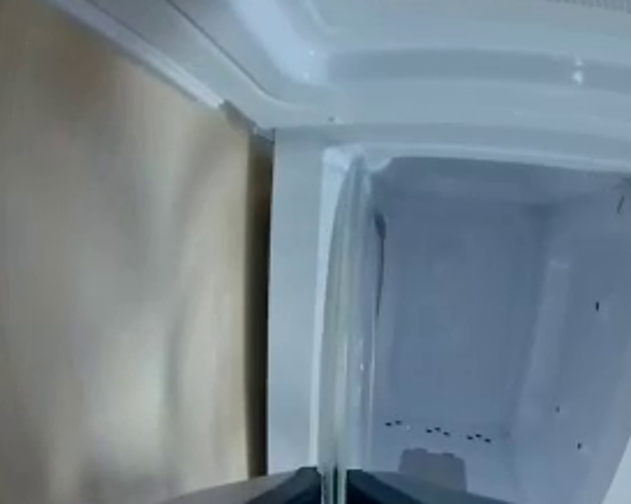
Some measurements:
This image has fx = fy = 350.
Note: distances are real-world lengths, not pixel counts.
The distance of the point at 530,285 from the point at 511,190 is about twelve centimetres.
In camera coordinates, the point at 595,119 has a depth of eleven centimetres.
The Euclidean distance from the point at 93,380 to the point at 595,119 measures twenty-two centimetres.
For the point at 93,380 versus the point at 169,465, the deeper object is the point at 169,465.
